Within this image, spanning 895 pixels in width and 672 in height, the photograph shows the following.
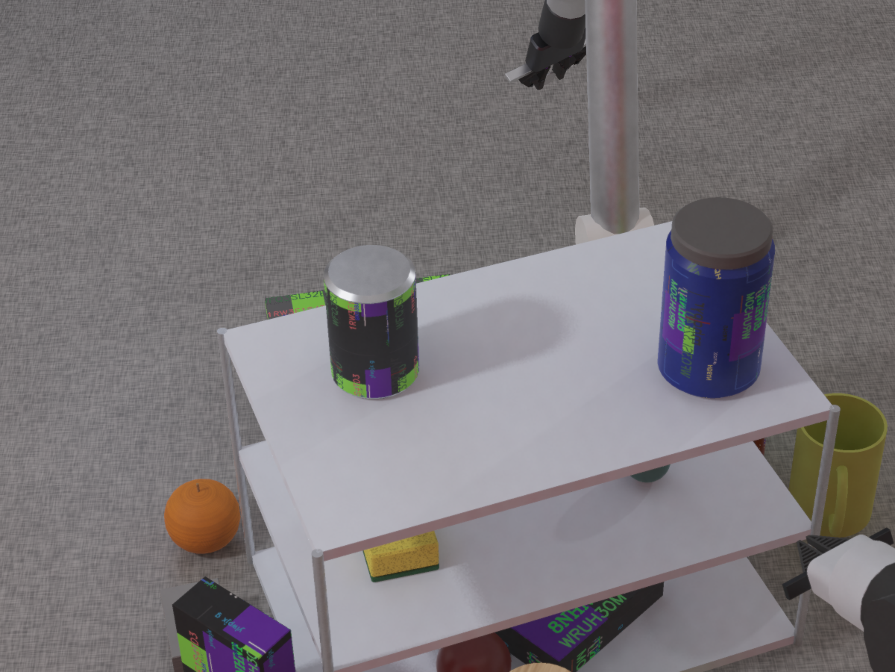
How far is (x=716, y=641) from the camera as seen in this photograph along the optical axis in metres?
1.66

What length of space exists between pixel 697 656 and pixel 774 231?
669 millimetres

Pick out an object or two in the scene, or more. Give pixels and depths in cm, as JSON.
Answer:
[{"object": "can", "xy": [372, 321], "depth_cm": 144.8}, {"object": "jar", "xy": [715, 297], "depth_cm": 142.5}]

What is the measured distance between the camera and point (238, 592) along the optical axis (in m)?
1.74

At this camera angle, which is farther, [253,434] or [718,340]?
[253,434]

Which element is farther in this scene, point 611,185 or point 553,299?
point 611,185

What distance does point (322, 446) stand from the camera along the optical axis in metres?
1.47

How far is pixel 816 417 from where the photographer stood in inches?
58.52

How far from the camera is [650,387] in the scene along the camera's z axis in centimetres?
151.2

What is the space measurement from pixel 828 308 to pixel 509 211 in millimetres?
402

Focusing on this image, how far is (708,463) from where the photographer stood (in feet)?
5.39

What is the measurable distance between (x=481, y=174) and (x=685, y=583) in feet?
2.34

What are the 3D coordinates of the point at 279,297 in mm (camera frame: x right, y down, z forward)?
(-180, -41, 1948)

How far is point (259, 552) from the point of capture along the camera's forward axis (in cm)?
175.9

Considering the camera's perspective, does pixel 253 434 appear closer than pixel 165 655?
No

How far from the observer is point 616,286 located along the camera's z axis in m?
1.61

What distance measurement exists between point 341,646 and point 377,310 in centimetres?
27.9

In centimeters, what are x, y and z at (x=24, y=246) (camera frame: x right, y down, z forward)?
(-50.1, -10.7, 215.9)
